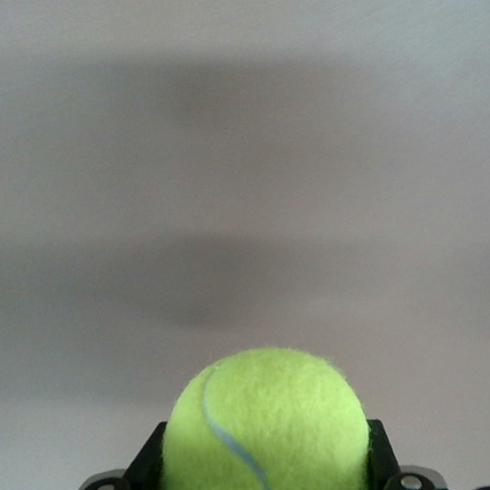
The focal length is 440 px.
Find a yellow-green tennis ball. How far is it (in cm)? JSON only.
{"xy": [265, 451], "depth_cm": 11.4}
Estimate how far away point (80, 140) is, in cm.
25.7
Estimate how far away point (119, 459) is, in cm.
37.7
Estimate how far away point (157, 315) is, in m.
0.309
